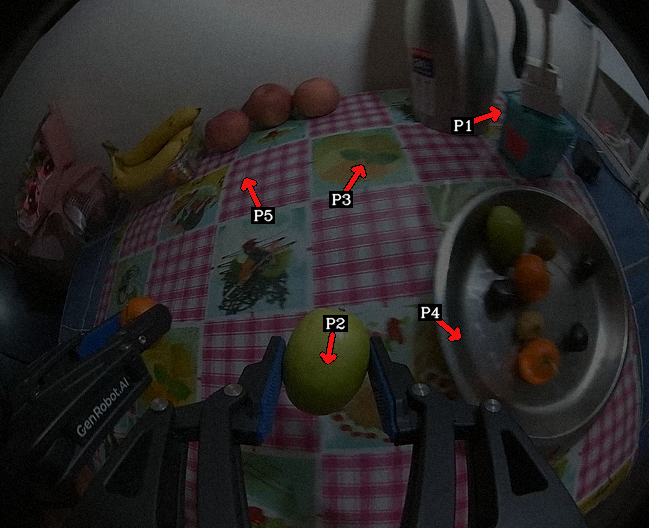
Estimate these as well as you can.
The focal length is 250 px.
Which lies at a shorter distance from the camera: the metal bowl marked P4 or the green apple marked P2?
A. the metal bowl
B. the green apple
B
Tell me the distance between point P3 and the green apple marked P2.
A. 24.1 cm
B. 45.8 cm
A
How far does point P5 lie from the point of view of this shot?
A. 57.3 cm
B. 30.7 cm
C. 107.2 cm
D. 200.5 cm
B
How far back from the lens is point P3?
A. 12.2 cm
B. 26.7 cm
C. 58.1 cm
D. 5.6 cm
B
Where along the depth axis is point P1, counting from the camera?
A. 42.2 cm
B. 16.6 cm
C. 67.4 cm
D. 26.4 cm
D
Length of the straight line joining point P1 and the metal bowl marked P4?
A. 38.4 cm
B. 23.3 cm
A
